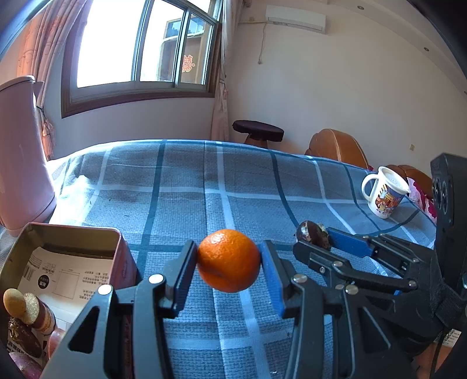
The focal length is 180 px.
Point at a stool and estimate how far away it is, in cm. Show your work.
Position in the image: (258, 134)
Endpoints: (232, 128), (282, 139)
Span in pixels = √((282 - 232)² + (139 - 128)²) = 51 px
Actual span ≈ 56.7 cm
Depth = focal length × actual span / span in pixels = 180 × 56.7 / 51 = 200.1 cm
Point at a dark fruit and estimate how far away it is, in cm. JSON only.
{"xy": [312, 234], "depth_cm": 14.4}
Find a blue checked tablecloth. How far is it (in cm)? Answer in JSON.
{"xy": [204, 187], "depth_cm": 27.5}
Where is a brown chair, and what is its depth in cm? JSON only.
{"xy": [336, 146], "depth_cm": 110.4}
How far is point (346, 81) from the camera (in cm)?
150.7
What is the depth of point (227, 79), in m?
2.034
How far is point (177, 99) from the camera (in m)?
1.426
